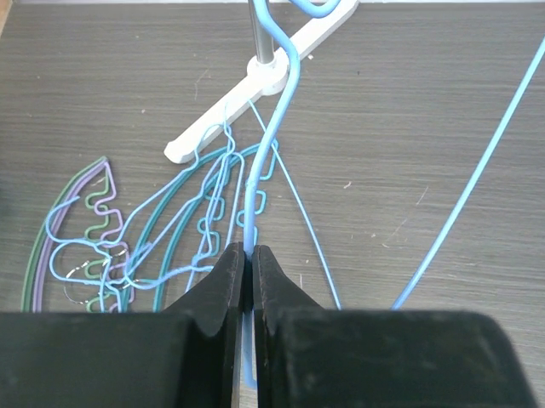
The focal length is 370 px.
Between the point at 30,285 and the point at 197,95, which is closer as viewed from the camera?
the point at 30,285

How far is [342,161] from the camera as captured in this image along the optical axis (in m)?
0.490

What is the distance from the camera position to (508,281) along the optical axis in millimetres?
428

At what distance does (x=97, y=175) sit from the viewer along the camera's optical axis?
20.04 inches

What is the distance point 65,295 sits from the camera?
17.99 inches

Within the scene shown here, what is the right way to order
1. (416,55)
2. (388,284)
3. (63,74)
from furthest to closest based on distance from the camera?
(63,74)
(416,55)
(388,284)

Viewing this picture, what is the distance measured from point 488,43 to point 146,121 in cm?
50.0

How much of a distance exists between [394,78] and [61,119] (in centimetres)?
49.6

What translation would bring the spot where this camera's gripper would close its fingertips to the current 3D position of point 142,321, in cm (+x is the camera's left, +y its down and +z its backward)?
(0.1, -0.9, 11.6)

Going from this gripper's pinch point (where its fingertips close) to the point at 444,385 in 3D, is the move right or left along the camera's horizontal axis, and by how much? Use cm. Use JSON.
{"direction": "right", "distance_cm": 2.5}

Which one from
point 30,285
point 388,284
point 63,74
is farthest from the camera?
point 63,74

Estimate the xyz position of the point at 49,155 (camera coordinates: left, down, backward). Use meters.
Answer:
(0.330, -0.072, -0.527)

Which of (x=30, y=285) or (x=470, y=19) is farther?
(x=470, y=19)

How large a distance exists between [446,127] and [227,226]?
31.6cm

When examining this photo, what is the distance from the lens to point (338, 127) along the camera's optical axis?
0.508m

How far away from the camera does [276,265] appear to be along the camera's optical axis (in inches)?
4.58

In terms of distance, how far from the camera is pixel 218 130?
0.505m

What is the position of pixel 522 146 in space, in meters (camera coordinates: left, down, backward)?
(-0.317, -0.073, -0.480)

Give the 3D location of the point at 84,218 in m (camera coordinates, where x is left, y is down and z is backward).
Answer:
(0.257, 0.020, -0.489)

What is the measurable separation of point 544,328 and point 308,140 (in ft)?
1.133

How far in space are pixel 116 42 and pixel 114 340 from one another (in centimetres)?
66.5

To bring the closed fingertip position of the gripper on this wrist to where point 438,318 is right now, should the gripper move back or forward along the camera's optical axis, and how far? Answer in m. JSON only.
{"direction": "back", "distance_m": 0.114}

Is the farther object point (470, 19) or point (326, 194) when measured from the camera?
point (470, 19)

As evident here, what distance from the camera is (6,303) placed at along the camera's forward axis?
0.459 meters

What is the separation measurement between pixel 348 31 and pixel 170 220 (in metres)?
0.382

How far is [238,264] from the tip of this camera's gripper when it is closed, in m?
0.032

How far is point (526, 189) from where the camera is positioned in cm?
46.2
